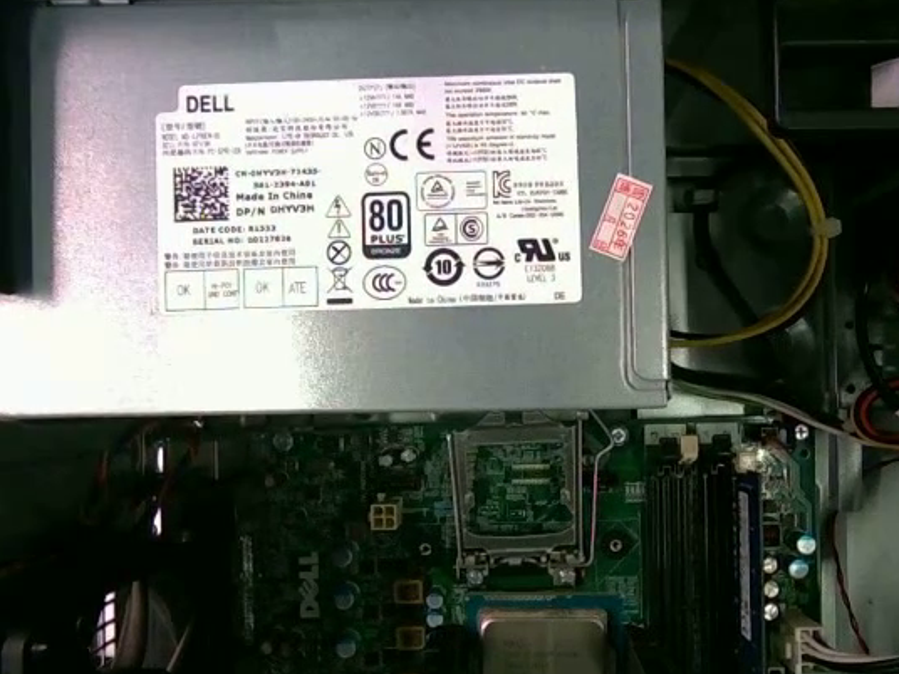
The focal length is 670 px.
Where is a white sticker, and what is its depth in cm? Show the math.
Position in the image: (363, 191)
Edges: (159, 201), (578, 187)
Size in the image = √((578 − 159)² + (201 − 187)²) = 419 px
Physical size ≈ 7.7 cm
Depth = focal length × physical size / size in the image = 670 × 7.7 / 419 = 12.3 cm
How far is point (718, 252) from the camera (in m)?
0.27
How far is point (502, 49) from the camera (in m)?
0.12
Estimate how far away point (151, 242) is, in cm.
12.1
